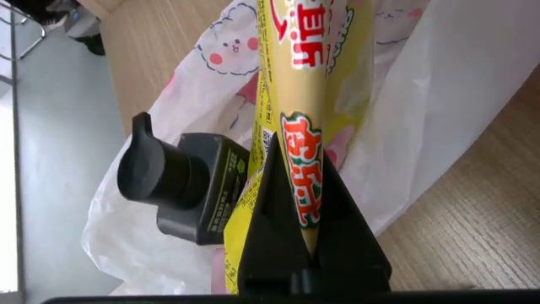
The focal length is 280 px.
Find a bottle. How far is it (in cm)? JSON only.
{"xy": [186, 178], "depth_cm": 13.8}
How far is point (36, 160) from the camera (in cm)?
170.8
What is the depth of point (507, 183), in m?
0.178
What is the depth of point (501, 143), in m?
0.187
